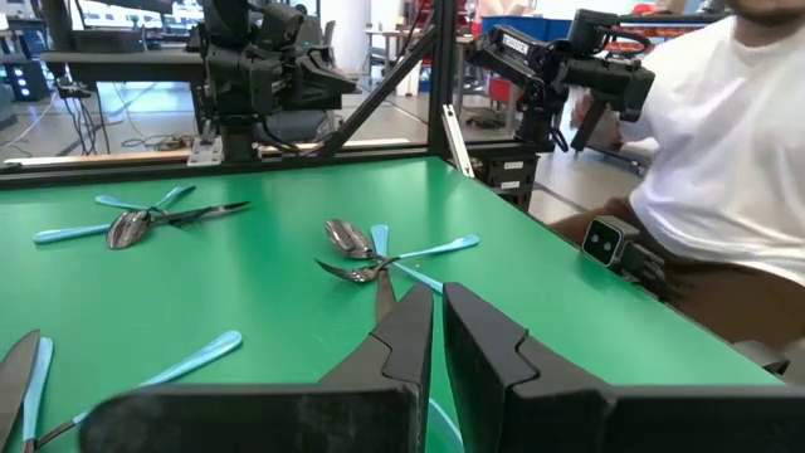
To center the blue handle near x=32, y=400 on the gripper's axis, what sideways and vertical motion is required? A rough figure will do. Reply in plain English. Jog 25 centimeters to the left and 13 centimeters down.
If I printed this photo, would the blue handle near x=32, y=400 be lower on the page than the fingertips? Yes.
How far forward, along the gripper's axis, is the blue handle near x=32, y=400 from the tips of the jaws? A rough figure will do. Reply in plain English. Around 11 centimeters to go.
